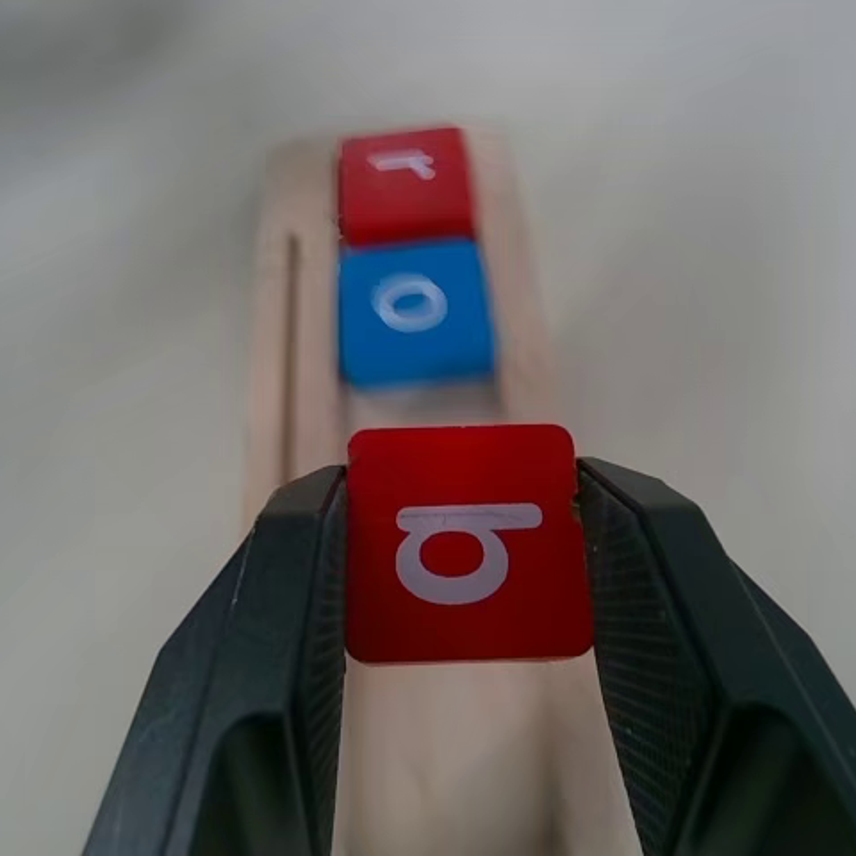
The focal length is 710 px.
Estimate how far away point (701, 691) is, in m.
0.059
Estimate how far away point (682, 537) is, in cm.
7.2
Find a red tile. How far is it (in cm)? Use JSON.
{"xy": [403, 182], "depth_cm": 15.5}
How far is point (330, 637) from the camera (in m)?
0.074
